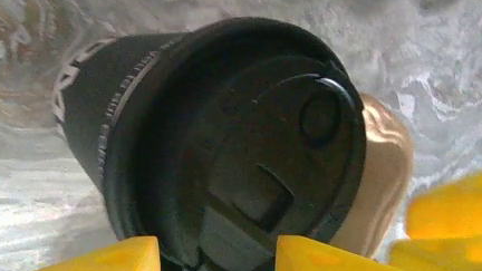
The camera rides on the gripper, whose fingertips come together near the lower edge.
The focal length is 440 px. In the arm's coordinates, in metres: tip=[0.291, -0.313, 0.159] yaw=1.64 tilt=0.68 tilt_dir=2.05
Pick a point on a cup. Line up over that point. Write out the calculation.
Cup: pixel (219, 137)
Going straight down, the gripper lands at: (171, 226)
Gap right in the picture ~ 0.014 m
Gap up in the picture ~ 0.021 m
Picture right, in the arm's axes = (cos(yaw), sin(yaw)) = (cos(1.64), sin(1.64)) = (-0.069, 0.998)
Picture up, in the arm's axes = (-sin(yaw), cos(yaw)) = (-0.998, -0.069)
Move = gap right * picture right + gap up * picture up = 0.014 * (-0.069, 0.998) + 0.021 * (-0.998, -0.069) = (-0.022, 0.013) m
Goal = tip + move = (0.291, -0.313) + (-0.022, 0.013) = (0.269, -0.300) m
Distance to move = sqrt((-0.022)**2 + 0.013**2) = 0.026 m
Already lined up (within 0.02 m)? 0.026 >= 0.02, so no
